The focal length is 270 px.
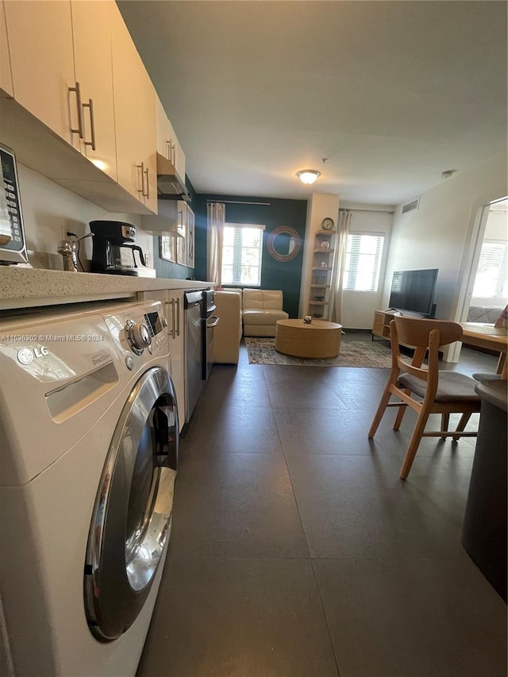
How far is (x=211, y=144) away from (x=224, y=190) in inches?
74.8

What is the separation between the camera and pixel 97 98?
1107 mm

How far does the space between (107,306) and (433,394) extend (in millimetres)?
1476

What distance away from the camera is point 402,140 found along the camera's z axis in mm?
2957

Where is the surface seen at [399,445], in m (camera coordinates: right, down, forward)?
(0.94, 0.69, 1.71)

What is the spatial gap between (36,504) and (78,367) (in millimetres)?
160

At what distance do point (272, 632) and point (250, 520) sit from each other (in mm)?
368

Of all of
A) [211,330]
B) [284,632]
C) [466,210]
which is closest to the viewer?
[284,632]

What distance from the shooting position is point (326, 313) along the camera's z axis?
5559mm

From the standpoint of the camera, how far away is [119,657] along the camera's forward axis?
521 mm

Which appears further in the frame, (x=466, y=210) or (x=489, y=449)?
(x=466, y=210)

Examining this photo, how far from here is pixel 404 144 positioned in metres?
3.02

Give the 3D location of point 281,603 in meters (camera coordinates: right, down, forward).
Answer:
(0.09, 0.85, 0.85)

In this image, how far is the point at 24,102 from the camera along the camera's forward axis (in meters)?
0.77

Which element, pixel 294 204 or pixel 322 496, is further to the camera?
pixel 294 204

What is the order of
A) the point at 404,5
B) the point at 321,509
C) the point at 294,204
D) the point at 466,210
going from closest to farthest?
the point at 321,509
the point at 404,5
the point at 466,210
the point at 294,204

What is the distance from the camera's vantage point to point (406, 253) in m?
5.04

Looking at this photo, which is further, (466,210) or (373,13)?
(466,210)

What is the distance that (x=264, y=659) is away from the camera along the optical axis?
0.73m

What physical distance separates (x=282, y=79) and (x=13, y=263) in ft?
7.89

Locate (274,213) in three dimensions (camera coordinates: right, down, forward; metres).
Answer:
(0.41, -2.55, 5.43)

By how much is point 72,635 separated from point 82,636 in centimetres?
4

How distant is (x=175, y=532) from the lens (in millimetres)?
1068
